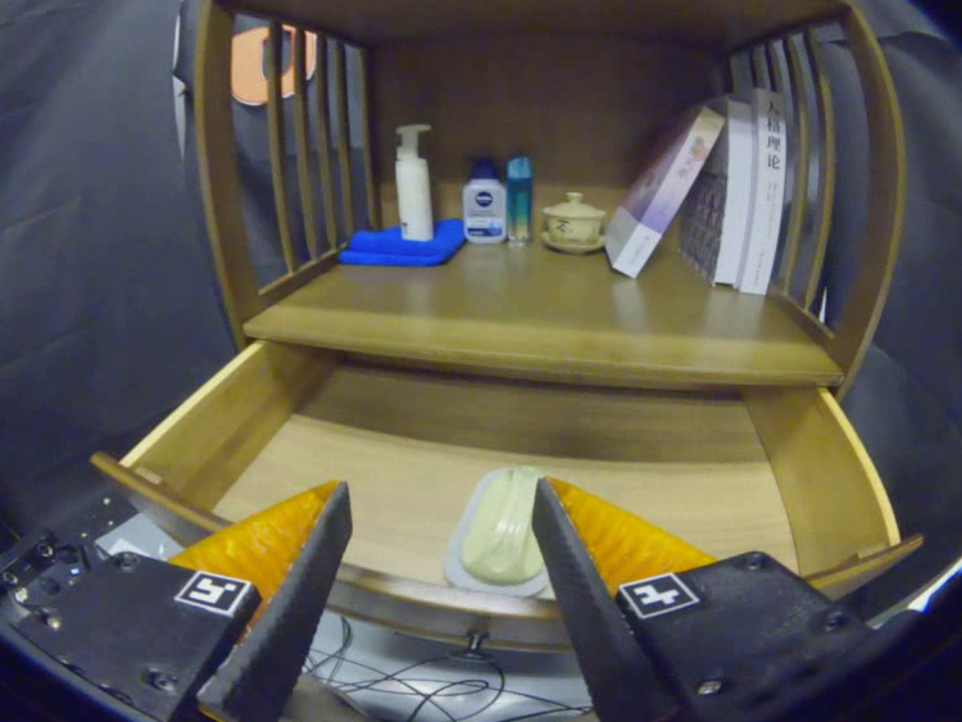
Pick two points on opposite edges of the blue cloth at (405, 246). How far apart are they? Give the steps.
Physical size ≈ 16.2 cm
Edge pixels: (340, 255), (464, 239)
Size in the image = √((464 - 340)² + (255 - 239)²) = 125 px
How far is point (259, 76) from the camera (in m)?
0.762
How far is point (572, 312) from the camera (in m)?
0.353
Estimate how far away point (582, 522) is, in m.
0.108
